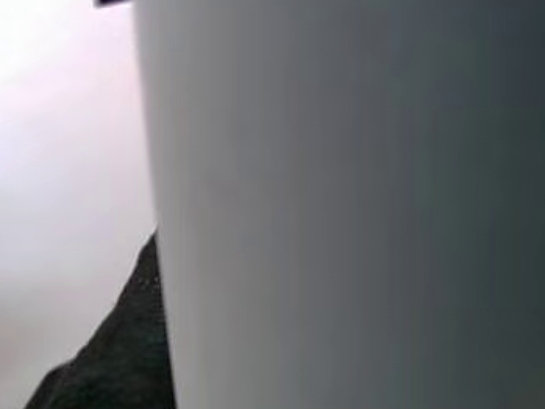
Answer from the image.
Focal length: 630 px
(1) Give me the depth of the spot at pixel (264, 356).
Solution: Its depth is about 5.1 centimeters.
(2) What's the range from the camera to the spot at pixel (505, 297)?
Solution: The spot at pixel (505, 297) sits about 3.9 centimeters away.
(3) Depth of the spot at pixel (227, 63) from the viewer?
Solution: The spot at pixel (227, 63) sits about 3.9 centimeters away.
